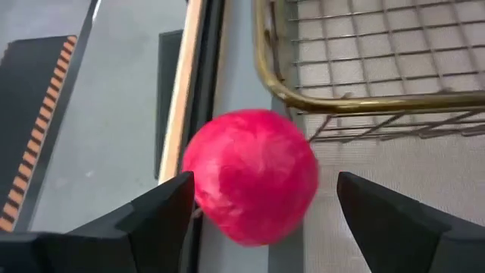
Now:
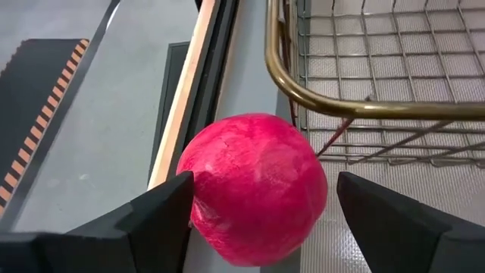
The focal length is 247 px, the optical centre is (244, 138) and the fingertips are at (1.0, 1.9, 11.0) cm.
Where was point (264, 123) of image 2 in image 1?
[262, 118]
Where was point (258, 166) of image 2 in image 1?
[258, 157]
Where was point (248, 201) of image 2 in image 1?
[253, 188]
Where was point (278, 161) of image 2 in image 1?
[278, 151]
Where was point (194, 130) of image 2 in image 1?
[196, 125]
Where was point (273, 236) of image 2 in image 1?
[278, 217]
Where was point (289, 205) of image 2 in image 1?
[290, 189]
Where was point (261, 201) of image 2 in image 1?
[264, 187]
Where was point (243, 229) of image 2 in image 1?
[251, 214]
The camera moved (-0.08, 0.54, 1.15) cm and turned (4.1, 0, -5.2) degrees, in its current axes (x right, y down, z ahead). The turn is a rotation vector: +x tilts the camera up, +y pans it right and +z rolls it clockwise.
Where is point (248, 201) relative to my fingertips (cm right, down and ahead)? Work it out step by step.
In image 1: (253, 188)
Lens distortion: small
Corrected for the turn = (253, 188) rotated by (-4.1, 0, 5.2) degrees = (248, 207)
Parallax in y = 207 - 201 = 6 px, too small to triangulate
Depth by eye ≈ 10.2 cm
Right of the camera = (x - centre x) * depth / focal length = (248 - 244) * 10.2 / 247 = 0.2 cm
Down from the camera = (y - centre y) * depth / focal length = (201 - 138) * 10.2 / 247 = 2.6 cm
Offset = (right, down, depth) - fingertips = (0.2, 2.6, 10.2) - (1.0, 1.9, 11.0) = (-0.8, 0.7, -0.8) cm
Is that point where the fingertips would close? yes
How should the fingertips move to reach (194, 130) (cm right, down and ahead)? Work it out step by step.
In image 1: (196, 125)
Lens distortion: small
Corrected for the turn = (196, 125) rotated by (-4.1, 0, 5.2) degrees = (197, 138)
Parallax in y = 138 - 130 = 8 px, too small to triangulate
Depth by eye ≈ 18.6 cm
Right of the camera = (x - centre x) * depth / focal length = (194 - 244) * 18.6 / 247 = -3.8 cm
Down from the camera = (y - centre y) * depth / focal length = (130 - 138) * 18.6 / 247 = -0.6 cm
Offset = (right, down, depth) - fingertips = (-3.8, -0.6, 18.6) - (1.0, 1.9, 11.0) = (-4.8, -2.5, 7.6) cm
Is that point where the fingertips would close? no
